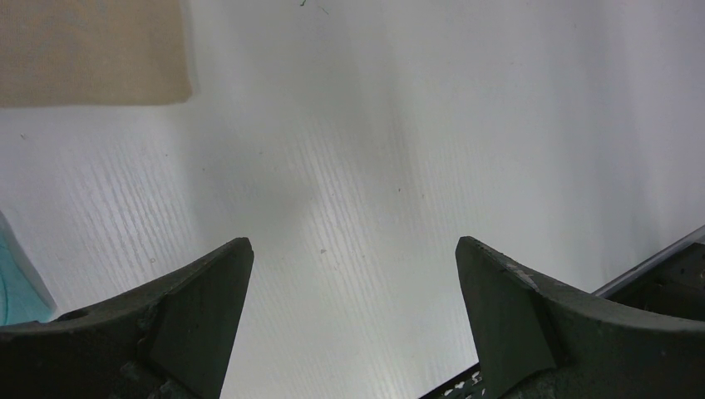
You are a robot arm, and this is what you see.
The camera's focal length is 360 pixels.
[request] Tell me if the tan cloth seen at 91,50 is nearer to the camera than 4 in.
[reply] Nope.
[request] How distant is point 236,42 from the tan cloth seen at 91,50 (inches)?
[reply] Around 2.8 in.
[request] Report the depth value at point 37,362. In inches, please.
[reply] 2.0 in or so.
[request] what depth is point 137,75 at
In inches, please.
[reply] The depth is 7.1 in.
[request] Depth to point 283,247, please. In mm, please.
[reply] About 233 mm.
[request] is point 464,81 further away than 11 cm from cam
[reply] Yep.
